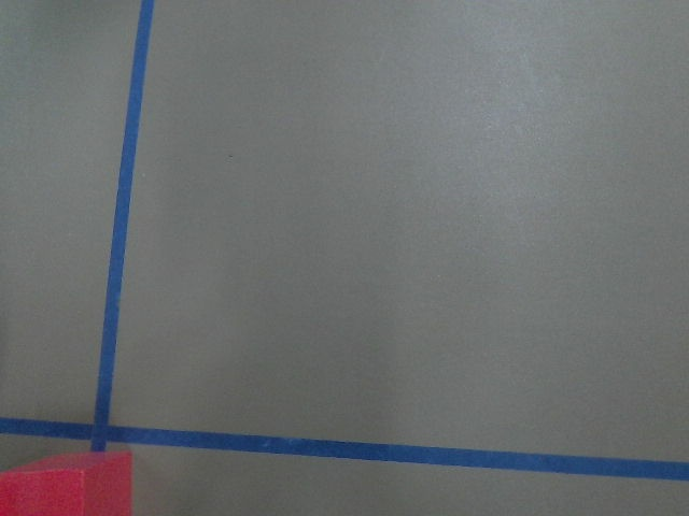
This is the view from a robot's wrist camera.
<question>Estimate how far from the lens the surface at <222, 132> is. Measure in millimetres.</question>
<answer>I'd say 344 mm.</answer>
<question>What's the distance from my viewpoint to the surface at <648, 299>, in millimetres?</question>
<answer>The depth is 296 mm.</answer>
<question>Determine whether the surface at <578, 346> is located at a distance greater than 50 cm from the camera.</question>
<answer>Nope.</answer>
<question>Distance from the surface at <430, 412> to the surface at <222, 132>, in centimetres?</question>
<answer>Estimated: 23 cm.</answer>
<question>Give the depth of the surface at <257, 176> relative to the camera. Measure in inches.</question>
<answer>About 13 in from the camera.</answer>
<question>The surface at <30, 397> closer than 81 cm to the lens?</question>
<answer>Yep.</answer>
